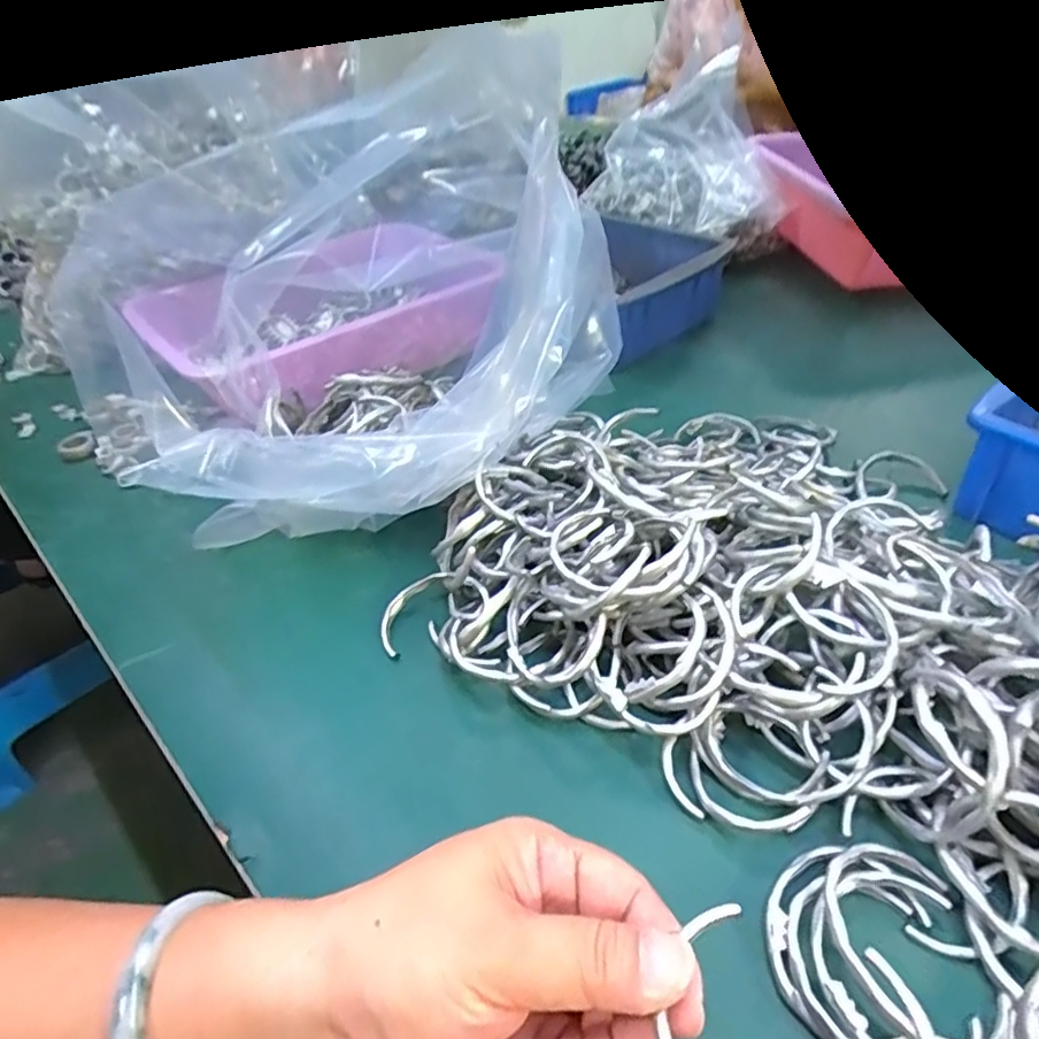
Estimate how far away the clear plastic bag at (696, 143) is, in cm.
73.6
